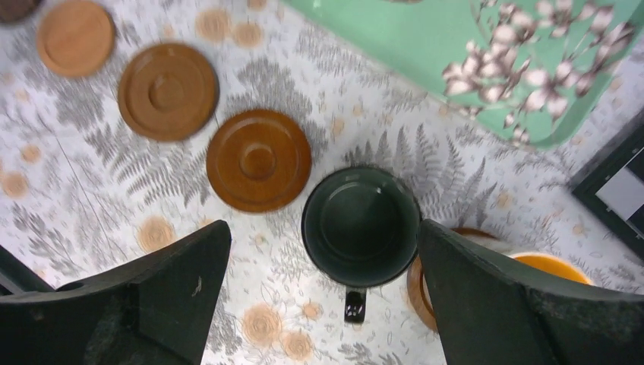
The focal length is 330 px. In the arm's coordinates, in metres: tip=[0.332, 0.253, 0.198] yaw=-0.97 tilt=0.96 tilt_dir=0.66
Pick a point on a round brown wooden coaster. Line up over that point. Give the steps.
Round brown wooden coaster: pixel (258, 157)
Going straight down, the gripper lands at: (340, 220)
Offset right in the picture ≈ -0.085 m
Offset up in the picture ≈ 0.064 m
Picture right, in the arm's axes = (cos(yaw), sin(yaw)) = (cos(-0.97), sin(-0.97)) = (0.565, -0.825)
Picture up, in the arm's axes = (-sin(yaw), cos(yaw)) = (0.825, 0.565)
Move = offset right × picture right + offset up × picture up = -0.085 × (0.565, -0.825) + 0.064 × (0.825, 0.565) = (0.005, 0.106) m
Target = tip + move = (0.332, 0.253) + (0.005, 0.106) = (0.337, 0.359) m
Length of the move = √(0.005² + 0.106²) = 0.106 m
Lined up to begin with (within 0.02 m)? 0.106 ≥ 0.02, so no
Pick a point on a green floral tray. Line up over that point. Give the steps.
Green floral tray: pixel (515, 58)
Going straight down, the gripper lands at: (340, 220)
Offset right in the picture ≈ 0.180 m
Offset up in the picture ≈ 0.163 m
Picture right, in the arm's axes = (cos(yaw), sin(yaw)) = (cos(-0.97), sin(-0.97)) = (0.565, -0.825)
Picture up, in the arm's axes = (-sin(yaw), cos(yaw)) = (0.825, 0.565)
Move = offset right × picture right + offset up × picture up = 0.180 × (0.565, -0.825) + 0.163 × (0.825, 0.565) = (0.236, -0.056) m
Target = tip + move = (0.332, 0.253) + (0.236, -0.056) = (0.568, 0.197) m
Length of the move = √(0.236² + (-0.056)²) = 0.243 m
Lined up to begin with (within 0.02 m)? 0.243 ≥ 0.02, so no
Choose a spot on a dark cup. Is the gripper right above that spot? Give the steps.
Dark cup: pixel (365, 254)
Going straight down, the gripper lands at: (340, 220)
Offset right in the picture ≈ 0.023 m
Offset up in the picture ≈ -0.028 m
Picture right, in the arm's axes = (cos(yaw), sin(yaw)) = (cos(-0.97), sin(-0.97)) = (0.565, -0.825)
Picture up, in the arm's axes = (-sin(yaw), cos(yaw)) = (0.825, 0.565)
Move = offset right × picture right + offset up × picture up = 0.023 × (0.565, -0.825) + (-0.028) × (0.825, 0.565) = (-0.010, -0.035) m
Target = tip + move = (0.332, 0.253) + (-0.010, -0.035) = (0.322, 0.218) m
Length of the move = √((-0.010)² + (-0.035)²) = 0.036 m
Lined up (within 0.02 m)? 0.036 ≥ 0.02, so no
